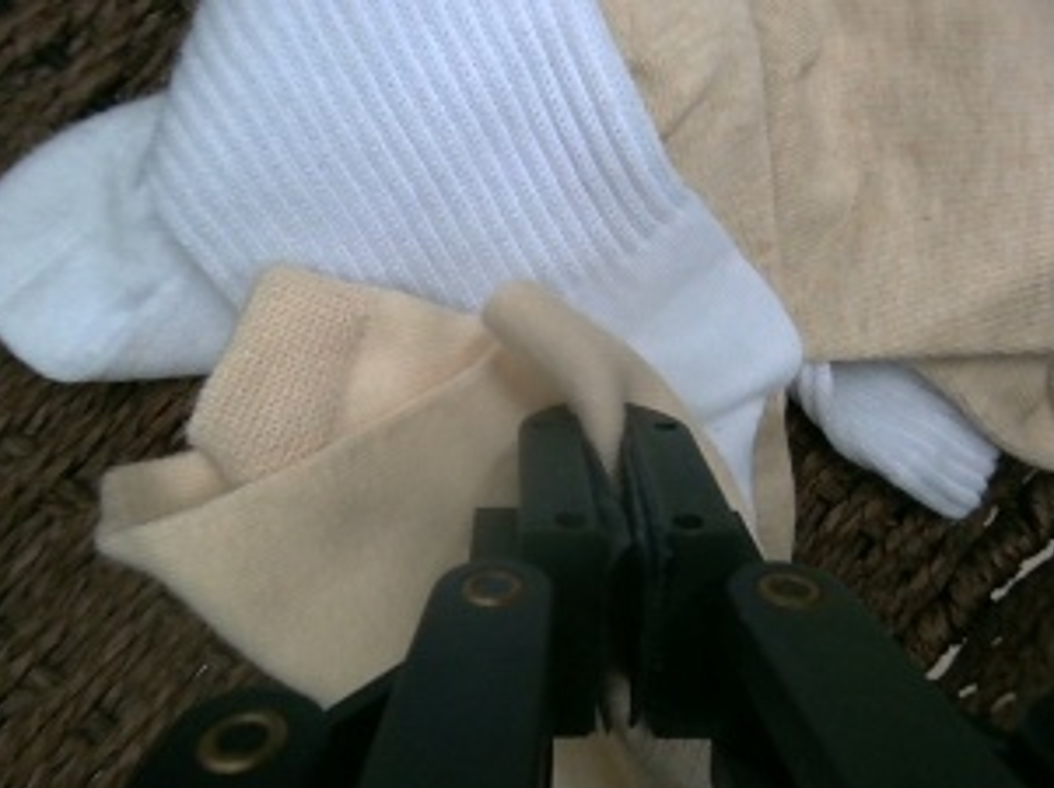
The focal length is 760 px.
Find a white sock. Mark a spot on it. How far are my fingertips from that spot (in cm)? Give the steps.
Where the fingertips would meet: at (590, 471), depth: about 11.4 cm
White sock: at (894, 425), depth: about 14.5 cm
Forward = object depth - fingertip depth = 14.5 - 11.4 = 3.1 cm
Right of the fingertips: about 6.1 cm
Down from the fingertips: about -0.7 cm
Straight-line distance = sqrt(forward^2 + right^2 + down^2) = sqrt(3.1^2 + 6.1^2 + (-0.7)^2) = 6.9 cm
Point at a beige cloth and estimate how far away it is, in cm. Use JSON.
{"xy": [908, 166], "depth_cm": 13.6}
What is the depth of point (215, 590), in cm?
9.5
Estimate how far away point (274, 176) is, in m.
0.11
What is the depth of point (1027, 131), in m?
0.13
